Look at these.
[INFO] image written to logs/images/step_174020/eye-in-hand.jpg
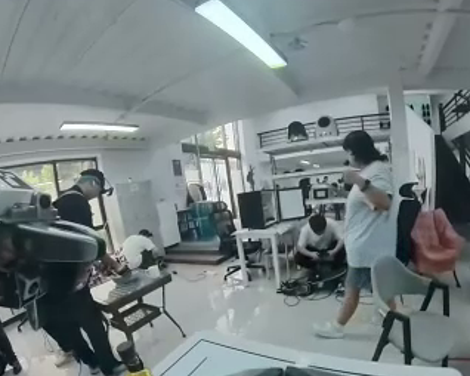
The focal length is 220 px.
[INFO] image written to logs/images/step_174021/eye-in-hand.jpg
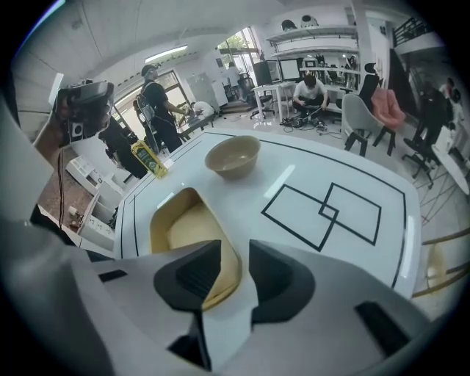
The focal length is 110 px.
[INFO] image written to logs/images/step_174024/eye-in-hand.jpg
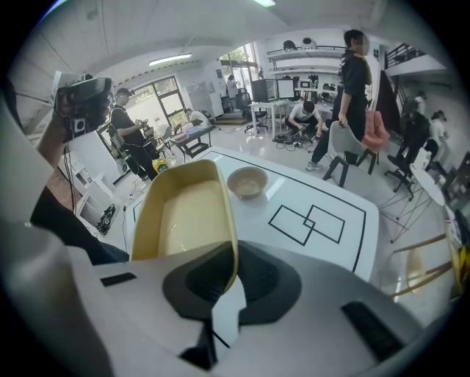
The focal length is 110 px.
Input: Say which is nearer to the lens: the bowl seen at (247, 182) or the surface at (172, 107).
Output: The bowl seen at (247, 182)
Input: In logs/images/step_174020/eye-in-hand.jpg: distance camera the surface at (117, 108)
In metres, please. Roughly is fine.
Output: 3.2 m
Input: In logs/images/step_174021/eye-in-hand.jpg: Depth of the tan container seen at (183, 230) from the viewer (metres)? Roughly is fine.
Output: 0.2 m
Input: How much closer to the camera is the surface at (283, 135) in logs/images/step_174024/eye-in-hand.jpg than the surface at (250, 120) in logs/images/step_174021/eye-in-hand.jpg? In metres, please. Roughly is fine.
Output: 0.5 m
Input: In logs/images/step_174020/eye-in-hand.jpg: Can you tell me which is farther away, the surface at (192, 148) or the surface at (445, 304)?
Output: The surface at (192, 148)
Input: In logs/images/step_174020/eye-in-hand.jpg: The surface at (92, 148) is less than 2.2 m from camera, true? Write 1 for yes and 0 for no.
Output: 0
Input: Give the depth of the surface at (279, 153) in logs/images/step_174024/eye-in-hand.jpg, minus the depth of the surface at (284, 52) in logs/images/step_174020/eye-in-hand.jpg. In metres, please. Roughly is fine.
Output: -0.7 m
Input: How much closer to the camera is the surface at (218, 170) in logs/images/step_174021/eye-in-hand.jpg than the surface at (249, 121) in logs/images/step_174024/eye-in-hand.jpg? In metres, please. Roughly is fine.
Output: 3.4 m
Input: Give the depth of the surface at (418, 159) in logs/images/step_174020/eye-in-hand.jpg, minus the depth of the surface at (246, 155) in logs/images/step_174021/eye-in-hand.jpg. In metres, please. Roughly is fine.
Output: 4.0 m
